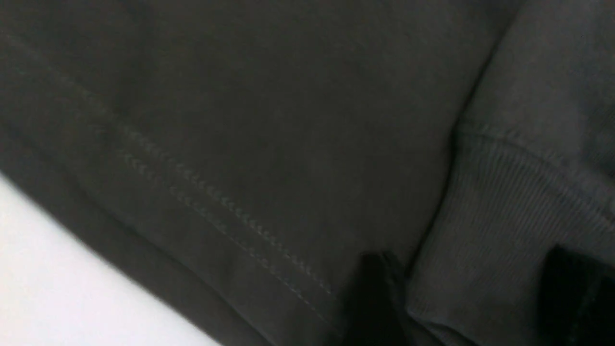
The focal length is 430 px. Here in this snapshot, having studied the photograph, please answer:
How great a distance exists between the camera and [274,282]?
0.131m

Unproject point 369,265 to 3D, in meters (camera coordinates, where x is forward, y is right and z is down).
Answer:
(0.107, 0.015, 0.021)

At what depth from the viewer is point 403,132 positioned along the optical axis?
134mm

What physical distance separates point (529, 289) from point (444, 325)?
0.088 feet

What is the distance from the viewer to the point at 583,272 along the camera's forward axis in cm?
10.5

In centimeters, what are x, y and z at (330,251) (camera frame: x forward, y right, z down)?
(13.2, 0.7, 2.2)

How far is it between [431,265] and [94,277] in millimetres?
105

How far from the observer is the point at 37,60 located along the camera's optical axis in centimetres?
13.5

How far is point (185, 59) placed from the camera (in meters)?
0.136

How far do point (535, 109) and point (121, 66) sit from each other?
0.410ft

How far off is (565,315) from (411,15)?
0.093 metres

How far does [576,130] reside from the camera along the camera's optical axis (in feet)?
0.414

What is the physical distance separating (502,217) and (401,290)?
3.6 centimetres

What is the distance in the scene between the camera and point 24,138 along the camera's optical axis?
0.445 feet

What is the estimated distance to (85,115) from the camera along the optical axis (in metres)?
0.135

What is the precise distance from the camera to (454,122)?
0.439ft

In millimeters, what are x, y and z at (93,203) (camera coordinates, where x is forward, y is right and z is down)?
(136, -67, 8)

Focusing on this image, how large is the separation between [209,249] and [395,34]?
8.7cm
